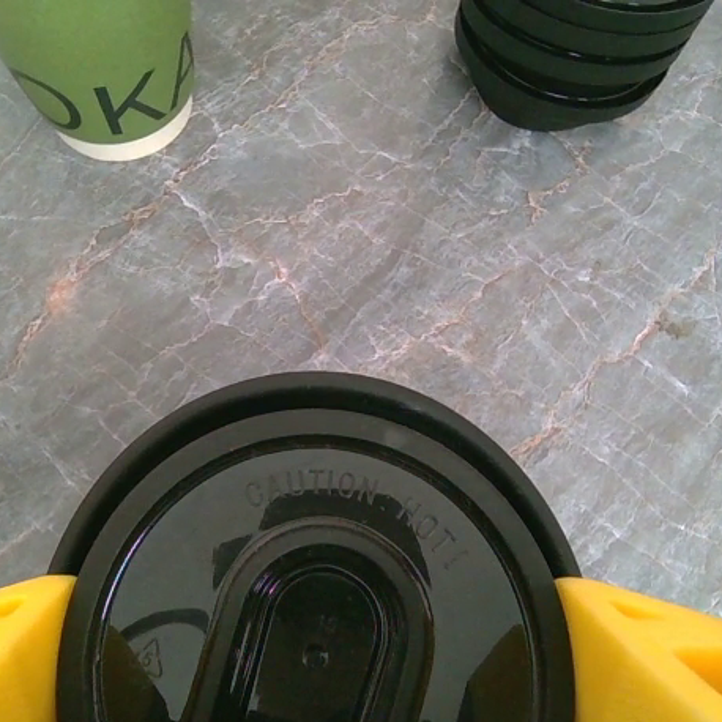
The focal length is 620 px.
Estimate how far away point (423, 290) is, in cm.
24.2
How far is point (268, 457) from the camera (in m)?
0.09
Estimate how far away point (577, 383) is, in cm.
23.3
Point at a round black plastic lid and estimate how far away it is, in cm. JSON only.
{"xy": [319, 566], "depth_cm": 8.4}
